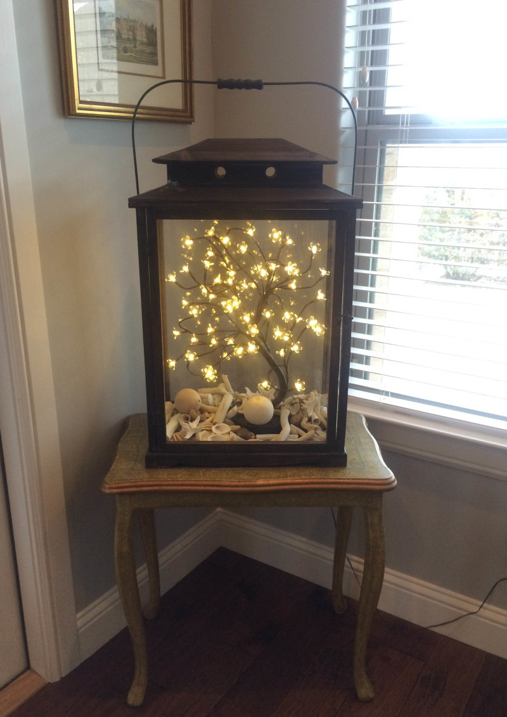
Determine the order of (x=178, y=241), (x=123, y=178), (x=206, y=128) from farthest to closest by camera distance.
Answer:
1. (x=206, y=128)
2. (x=123, y=178)
3. (x=178, y=241)

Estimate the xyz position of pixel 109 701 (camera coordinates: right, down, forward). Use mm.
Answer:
(-371, 886, 1541)

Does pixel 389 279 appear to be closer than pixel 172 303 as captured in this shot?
No

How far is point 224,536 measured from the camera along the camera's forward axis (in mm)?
2193

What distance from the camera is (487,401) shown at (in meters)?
1.65

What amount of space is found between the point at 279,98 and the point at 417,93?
0.39 metres

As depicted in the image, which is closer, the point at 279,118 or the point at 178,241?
the point at 178,241

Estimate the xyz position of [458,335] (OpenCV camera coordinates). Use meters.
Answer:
(0.56, -0.06, 1.62)

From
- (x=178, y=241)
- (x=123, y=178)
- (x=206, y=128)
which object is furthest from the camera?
(x=206, y=128)

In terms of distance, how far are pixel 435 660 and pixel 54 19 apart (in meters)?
1.89

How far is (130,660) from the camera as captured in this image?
1670 mm

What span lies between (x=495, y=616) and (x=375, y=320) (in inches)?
35.7

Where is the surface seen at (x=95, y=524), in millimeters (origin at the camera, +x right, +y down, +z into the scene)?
(-438, 460, 1654)

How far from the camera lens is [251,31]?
1.72 meters

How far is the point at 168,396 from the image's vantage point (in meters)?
1.41

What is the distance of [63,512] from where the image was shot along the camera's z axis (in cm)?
153

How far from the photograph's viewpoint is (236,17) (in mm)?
1730

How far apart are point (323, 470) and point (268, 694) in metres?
0.66

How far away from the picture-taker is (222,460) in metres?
1.41

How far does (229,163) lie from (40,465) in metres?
0.84

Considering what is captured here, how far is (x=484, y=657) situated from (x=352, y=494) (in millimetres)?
756

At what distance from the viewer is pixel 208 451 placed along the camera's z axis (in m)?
1.40

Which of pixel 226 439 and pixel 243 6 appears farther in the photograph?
pixel 243 6
